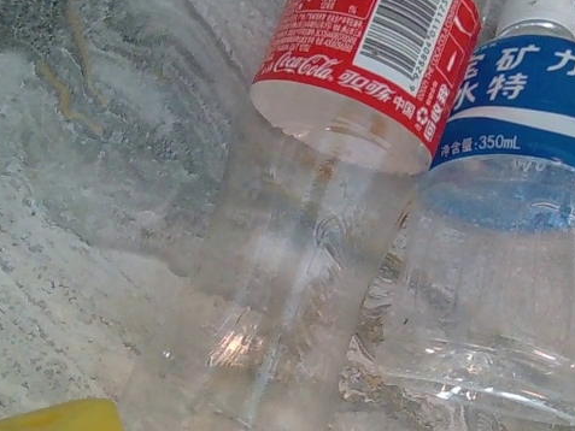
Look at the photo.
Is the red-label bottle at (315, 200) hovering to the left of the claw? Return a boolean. true
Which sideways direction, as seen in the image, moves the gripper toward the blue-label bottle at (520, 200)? right
